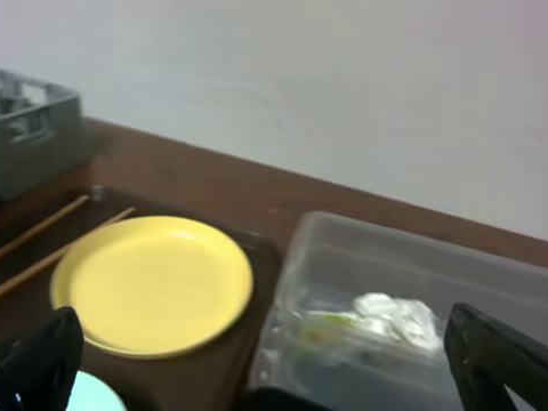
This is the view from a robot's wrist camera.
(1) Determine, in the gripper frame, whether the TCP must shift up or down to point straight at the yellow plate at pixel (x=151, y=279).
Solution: down
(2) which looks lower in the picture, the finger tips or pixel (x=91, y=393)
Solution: pixel (x=91, y=393)
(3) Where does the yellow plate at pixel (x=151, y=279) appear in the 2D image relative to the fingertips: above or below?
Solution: above
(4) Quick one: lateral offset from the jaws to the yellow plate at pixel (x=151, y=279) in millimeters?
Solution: left by 109
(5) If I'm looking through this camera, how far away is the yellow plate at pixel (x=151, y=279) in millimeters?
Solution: 380
